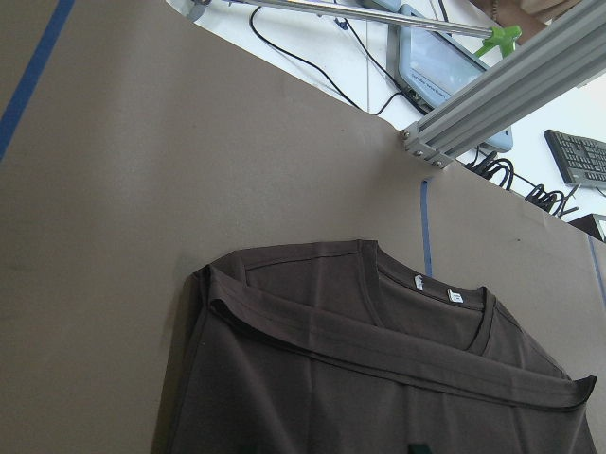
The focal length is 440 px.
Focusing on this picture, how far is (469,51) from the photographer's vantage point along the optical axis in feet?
2.957

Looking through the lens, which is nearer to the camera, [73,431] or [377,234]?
[73,431]

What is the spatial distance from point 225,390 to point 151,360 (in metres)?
0.055

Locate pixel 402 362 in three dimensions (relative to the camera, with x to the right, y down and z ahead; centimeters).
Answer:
(9.2, 12.4, 40.9)

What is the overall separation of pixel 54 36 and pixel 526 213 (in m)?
0.621

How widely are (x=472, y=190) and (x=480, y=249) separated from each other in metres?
0.086

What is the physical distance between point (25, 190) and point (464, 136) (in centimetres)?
42.7

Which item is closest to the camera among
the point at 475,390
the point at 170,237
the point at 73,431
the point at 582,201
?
the point at 73,431

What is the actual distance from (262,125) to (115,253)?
19.0cm

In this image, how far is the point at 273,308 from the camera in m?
0.354

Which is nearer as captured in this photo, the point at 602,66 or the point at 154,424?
the point at 154,424

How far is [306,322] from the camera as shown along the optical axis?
0.366 metres

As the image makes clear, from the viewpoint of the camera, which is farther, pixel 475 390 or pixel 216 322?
pixel 475 390

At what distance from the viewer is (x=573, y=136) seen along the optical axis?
3.689 feet

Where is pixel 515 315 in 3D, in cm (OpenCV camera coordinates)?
(26.0, 10.6, 54.0)

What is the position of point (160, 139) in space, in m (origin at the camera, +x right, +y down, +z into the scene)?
(-0.115, -0.073, 0.355)

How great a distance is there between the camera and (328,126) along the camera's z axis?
474 mm

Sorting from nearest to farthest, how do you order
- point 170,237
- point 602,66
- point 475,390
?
point 170,237, point 602,66, point 475,390

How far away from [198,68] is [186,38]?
33 mm

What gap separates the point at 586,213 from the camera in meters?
1.037

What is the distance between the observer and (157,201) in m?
0.333

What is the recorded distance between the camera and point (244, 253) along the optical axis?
1.176 feet

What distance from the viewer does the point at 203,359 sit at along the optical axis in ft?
1.005
